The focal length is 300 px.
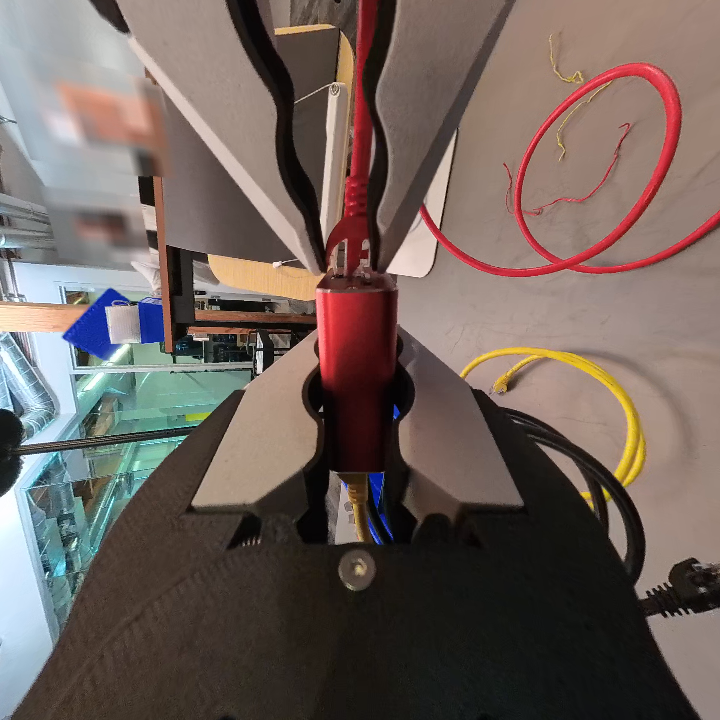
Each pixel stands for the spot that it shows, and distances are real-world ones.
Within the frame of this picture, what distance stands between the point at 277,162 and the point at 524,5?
0.48 m

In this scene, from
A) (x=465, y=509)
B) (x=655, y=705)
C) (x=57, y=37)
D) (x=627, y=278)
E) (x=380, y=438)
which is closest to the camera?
(x=655, y=705)

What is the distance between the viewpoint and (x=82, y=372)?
3.37 meters

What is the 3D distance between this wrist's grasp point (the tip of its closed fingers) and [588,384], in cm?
26.0

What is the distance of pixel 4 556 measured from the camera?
245.6 centimetres

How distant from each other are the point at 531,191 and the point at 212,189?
0.47 m

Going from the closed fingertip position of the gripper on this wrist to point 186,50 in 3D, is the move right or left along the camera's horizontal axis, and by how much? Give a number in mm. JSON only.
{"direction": "left", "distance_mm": 31}

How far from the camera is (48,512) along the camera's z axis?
347.6cm

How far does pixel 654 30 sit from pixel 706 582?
0.38m

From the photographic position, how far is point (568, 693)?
3.8cm

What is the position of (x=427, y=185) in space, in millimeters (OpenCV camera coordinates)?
(17, -45, 78)

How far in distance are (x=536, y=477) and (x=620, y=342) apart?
27.7 centimetres

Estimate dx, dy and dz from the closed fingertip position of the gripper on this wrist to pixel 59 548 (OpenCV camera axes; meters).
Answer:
(-3.607, 2.274, 3.468)

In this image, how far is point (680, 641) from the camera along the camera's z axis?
0.772 feet

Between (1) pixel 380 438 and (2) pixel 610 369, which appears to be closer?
(1) pixel 380 438

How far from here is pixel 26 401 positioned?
2828 millimetres

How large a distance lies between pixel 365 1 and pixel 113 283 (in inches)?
166.00

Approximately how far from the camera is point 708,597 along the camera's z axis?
4.67 inches

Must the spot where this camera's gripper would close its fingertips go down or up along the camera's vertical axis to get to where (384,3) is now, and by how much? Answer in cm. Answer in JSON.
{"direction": "up", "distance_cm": 4.7}

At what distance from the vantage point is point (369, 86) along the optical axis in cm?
6.0

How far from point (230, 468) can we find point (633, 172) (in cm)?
36.8

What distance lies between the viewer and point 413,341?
118 mm

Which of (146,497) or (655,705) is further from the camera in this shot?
(146,497)

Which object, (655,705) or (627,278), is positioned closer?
(655,705)

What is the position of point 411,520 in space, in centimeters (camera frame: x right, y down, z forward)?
(1.3, 4.2, 7.8)

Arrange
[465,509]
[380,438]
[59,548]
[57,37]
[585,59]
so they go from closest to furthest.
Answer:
[465,509], [380,438], [585,59], [57,37], [59,548]

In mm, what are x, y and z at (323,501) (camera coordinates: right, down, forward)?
(-10, 37, 79)
